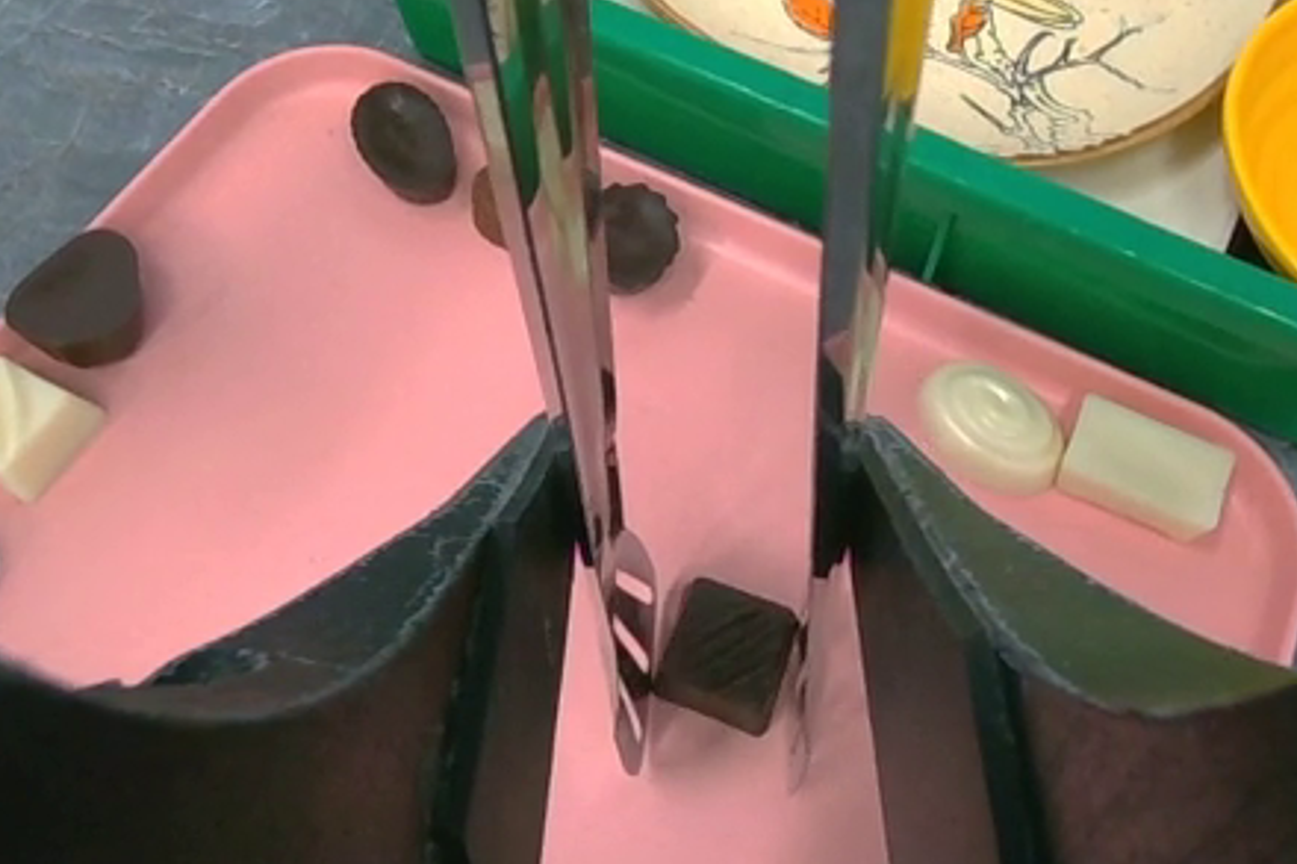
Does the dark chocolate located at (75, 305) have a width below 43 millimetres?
yes
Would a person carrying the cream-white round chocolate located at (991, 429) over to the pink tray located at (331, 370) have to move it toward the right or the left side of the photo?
left
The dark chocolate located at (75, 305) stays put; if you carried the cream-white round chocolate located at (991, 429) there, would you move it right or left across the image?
left
